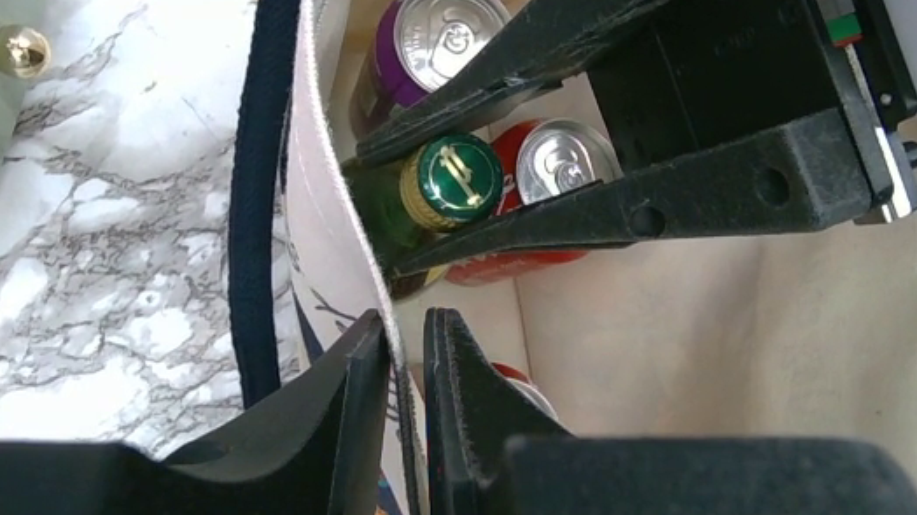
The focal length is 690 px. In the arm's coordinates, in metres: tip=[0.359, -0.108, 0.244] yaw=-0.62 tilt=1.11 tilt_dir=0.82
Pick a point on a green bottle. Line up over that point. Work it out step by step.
Green bottle: pixel (417, 198)
Spot straight below the gripper: (314, 364)
Error right in the image ≈ 0.009 m
Error up in the image ≈ 0.039 m
Image right, in the arm's axes = (cos(yaw), sin(yaw)) = (cos(-0.62), sin(-0.62)) = (0.814, -0.581)
Image up, in the arm's axes = (-sin(yaw), cos(yaw)) = (0.581, 0.814)
Move = error right × image right + error up × image up = 0.009 × (0.814, -0.581) + 0.039 × (0.581, 0.814) = (0.030, 0.027) m
Goal = tip + move = (0.359, -0.108) + (0.030, 0.027) = (0.389, -0.081) m
Distance to move = √(0.030² + 0.027²) = 0.040 m
Lined up before moving (within 0.02 m)? 0.040 ≥ 0.02, so no
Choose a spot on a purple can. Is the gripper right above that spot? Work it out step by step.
Purple can: pixel (440, 23)
Spot straight below the gripper: (314, 364)
Error right in the image ≈ 0.036 m
Error up in the image ≈ 0.136 m
Image right, in the arm's axes = (cos(yaw), sin(yaw)) = (cos(-0.62), sin(-0.62)) = (0.814, -0.581)
Image up, in the arm's axes = (-sin(yaw), cos(yaw)) = (0.581, 0.814)
Move = error right × image right + error up × image up = 0.036 × (0.814, -0.581) + 0.136 × (0.581, 0.814) = (0.108, 0.090) m
Goal = tip + move = (0.359, -0.108) + (0.108, 0.090) = (0.467, -0.018) m
Distance to move = √(0.108² + 0.090²) = 0.141 m
Lined up (within 0.02 m)? 0.141 ≥ 0.02, so no
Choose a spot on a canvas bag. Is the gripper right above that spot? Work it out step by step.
Canvas bag: pixel (828, 333)
Spot straight below the gripper: (314, 364)
Error right in the image ≈ 0.172 m
Error up in the image ≈ 0.006 m
Image right, in the arm's axes = (cos(yaw), sin(yaw)) = (cos(-0.62), sin(-0.62)) = (0.814, -0.581)
Image up, in the arm's axes = (-sin(yaw), cos(yaw)) = (0.581, 0.814)
Move = error right × image right + error up × image up = 0.172 × (0.814, -0.581) + 0.006 × (0.581, 0.814) = (0.143, -0.095) m
Goal = tip + move = (0.359, -0.108) + (0.143, -0.095) = (0.502, -0.203) m
Distance to move = √(0.143² + (-0.095)²) = 0.172 m
Lined up (within 0.02 m)? 0.172 ≥ 0.02, so no
